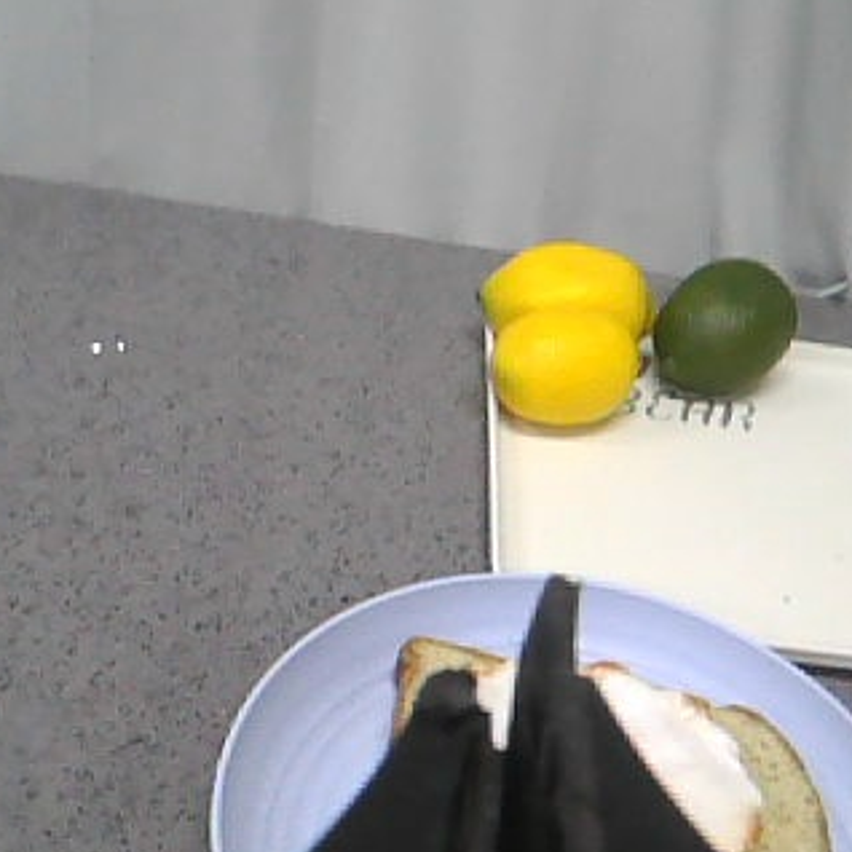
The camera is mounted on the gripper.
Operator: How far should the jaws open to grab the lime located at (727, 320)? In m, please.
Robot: 0.078m, roughly.
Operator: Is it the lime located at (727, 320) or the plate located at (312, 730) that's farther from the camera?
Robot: The lime is more distant.
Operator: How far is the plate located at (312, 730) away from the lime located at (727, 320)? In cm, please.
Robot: ~32.5cm
